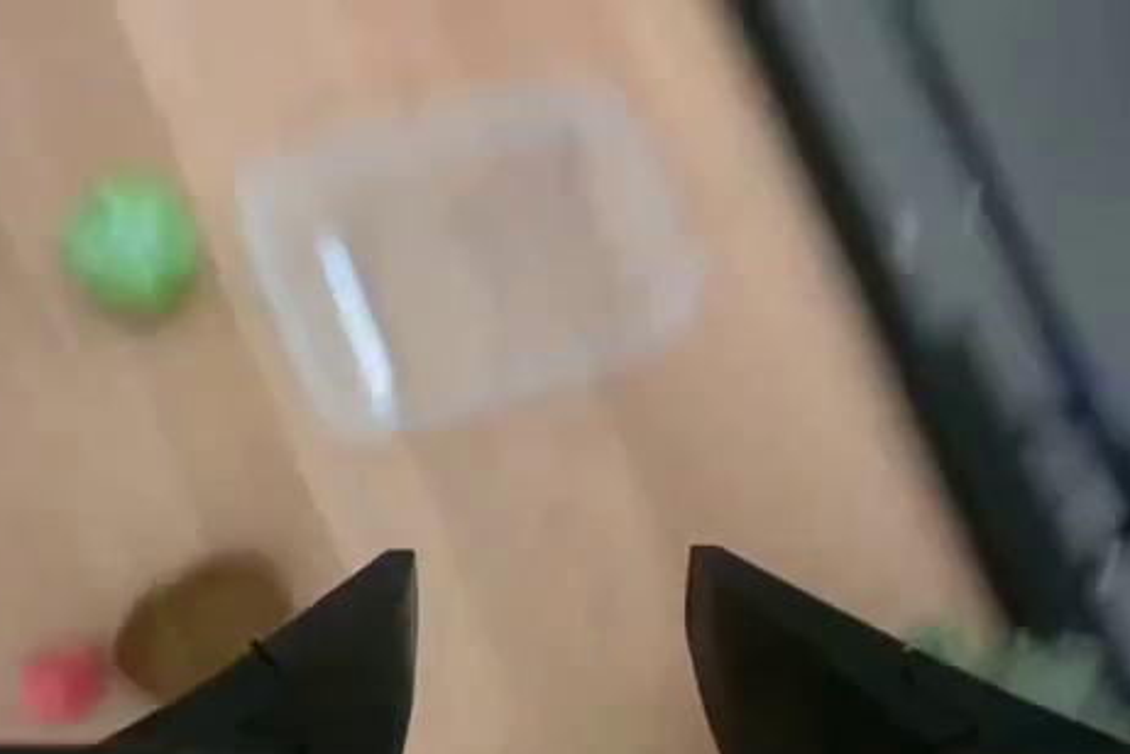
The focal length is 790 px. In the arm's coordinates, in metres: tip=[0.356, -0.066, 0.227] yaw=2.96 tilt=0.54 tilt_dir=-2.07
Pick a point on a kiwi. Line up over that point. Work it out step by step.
Kiwi: pixel (199, 620)
Going straight down, the gripper lands at: (397, 570)
Gap right in the picture: about -0.074 m
Gap up in the picture: about -0.018 m
Picture right, in the arm's axes = (cos(yaw), sin(yaw)) = (cos(2.96), sin(2.96)) = (-0.984, 0.181)
Picture up, in the arm's axes = (-sin(yaw), cos(yaw)) = (-0.181, -0.984)
Move = gap right * picture right + gap up * picture up = -0.074 * (-0.984, 0.181) + (-0.018) * (-0.181, -0.984) = (0.076, 0.004) m
Target = tip + move = (0.356, -0.066) + (0.076, 0.004) = (0.432, -0.062) m
Distance to move = sqrt(0.076^2 + 0.004^2) = 0.076 m
Lined up to begin with (within 0.02 m)? 0.076 >= 0.02, so no
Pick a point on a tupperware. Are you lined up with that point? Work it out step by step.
Tupperware: pixel (470, 253)
Going straight down, the gripper lands at: (397, 570)
Gap right in the picture: about 0.031 m
Gap up in the picture: about 0.146 m
Picture right, in the arm's axes = (cos(yaw), sin(yaw)) = (cos(2.96), sin(2.96)) = (-0.984, 0.181)
Picture up, in the arm's axes = (-sin(yaw), cos(yaw)) = (-0.181, -0.984)
Move = gap right * picture right + gap up * picture up = 0.031 * (-0.984, 0.181) + 0.146 * (-0.181, -0.984) = (-0.057, -0.138) m
Target = tip + move = (0.356, -0.066) + (-0.057, -0.138) = (0.299, -0.204) m
Distance to move = sqrt((-0.057)^2 + (-0.138)^2) = 0.149 m
Lined up (within 0.02 m)? 0.149 >= 0.02, so no
